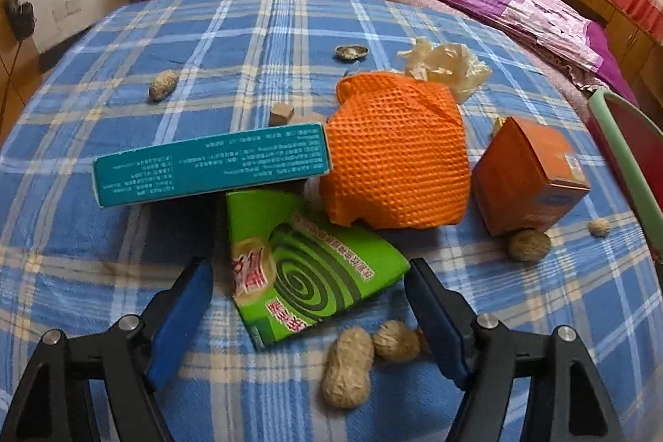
- lens-to-plaid tabletop at <70, 249> distance (centimetres): 11.5
- 3D distance between the orange waffle cloth at <398, 166> and the plaid tabletop at <70, 249> (centimetres): 16.4
- nearer the camera, the green mosquito-coil box at <310, 278> or the peanut at <349, 366>: peanut
- measured depth of the orange waffle cloth at <398, 166> (centimetres): 11.6
- the teal carton at <212, 166> measured width (centimetres): 1.9
